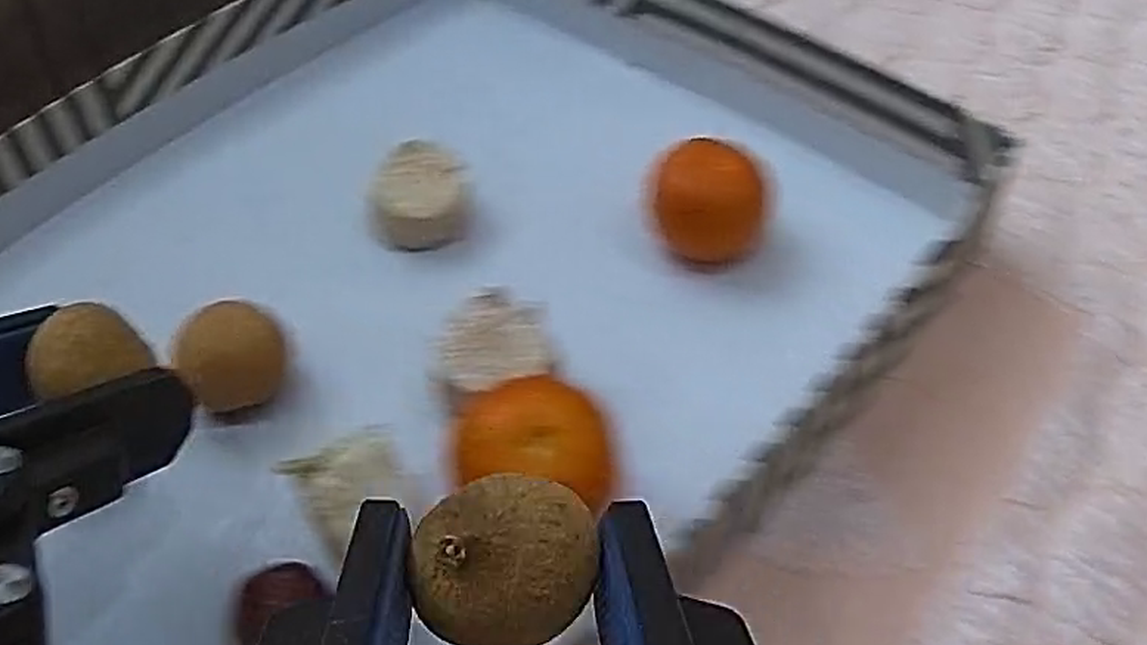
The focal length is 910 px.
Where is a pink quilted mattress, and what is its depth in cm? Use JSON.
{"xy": [1138, 495], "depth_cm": 17.1}
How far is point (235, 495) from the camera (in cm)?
19.7
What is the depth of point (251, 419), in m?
0.21
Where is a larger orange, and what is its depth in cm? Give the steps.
Location: (539, 428)
Endpoints: (457, 420), (613, 453)
Size in the image = sqrt((613 - 457)^2 + (453 - 420)^2) = 159 px
Actual size: about 3.1 cm
Depth = focal length * actual size / size in the image = 910 * 3.1 / 159 = 17.7 cm
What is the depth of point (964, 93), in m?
0.28
